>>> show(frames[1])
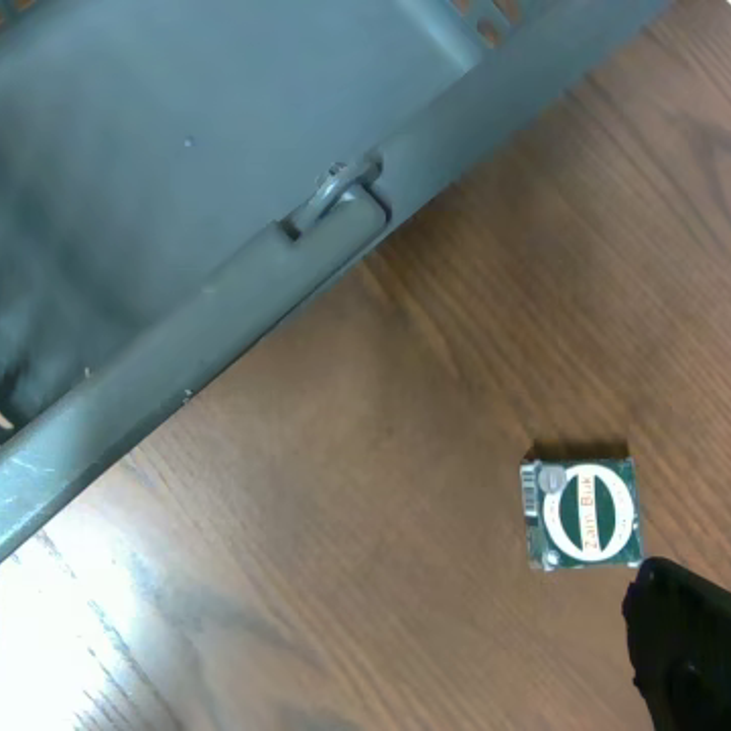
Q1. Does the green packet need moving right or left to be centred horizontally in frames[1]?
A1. Left

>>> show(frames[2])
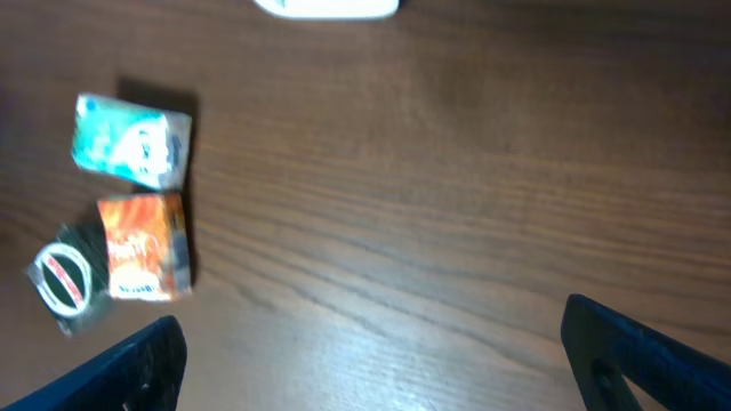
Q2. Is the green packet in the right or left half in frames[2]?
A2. Left

